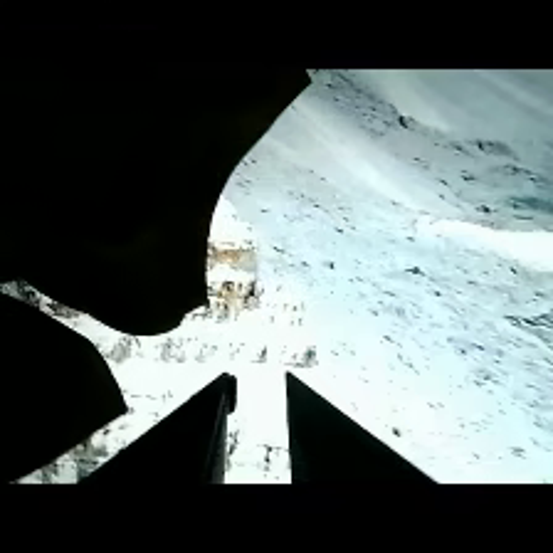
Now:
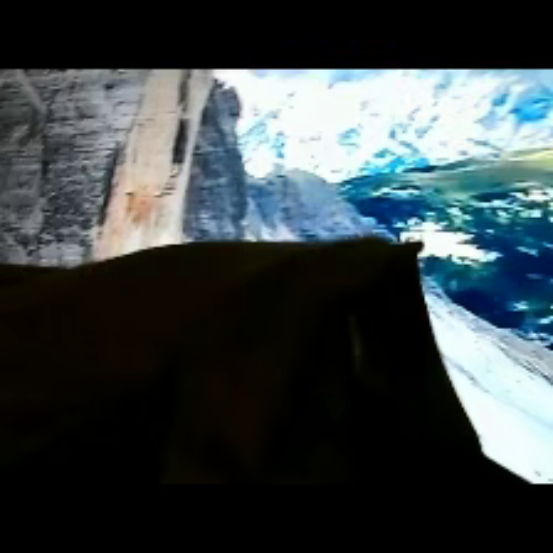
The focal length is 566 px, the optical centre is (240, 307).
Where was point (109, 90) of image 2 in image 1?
out of view
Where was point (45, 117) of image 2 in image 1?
out of view
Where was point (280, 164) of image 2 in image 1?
out of view
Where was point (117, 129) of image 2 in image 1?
out of view
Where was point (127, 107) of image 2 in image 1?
out of view
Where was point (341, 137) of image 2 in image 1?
out of view
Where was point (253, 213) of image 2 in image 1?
out of view
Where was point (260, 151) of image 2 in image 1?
out of view
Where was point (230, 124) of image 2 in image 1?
out of view
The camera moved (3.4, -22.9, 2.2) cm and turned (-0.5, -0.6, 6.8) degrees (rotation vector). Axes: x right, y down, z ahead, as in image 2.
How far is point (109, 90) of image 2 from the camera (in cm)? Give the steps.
Match in image 1: out of view, so can't triangulate
Estimated depth ≈ 42.9 cm
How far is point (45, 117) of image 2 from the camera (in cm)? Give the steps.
Match in image 1: out of view, so can't triangulate
Estimated depth ≈ 43.0 cm
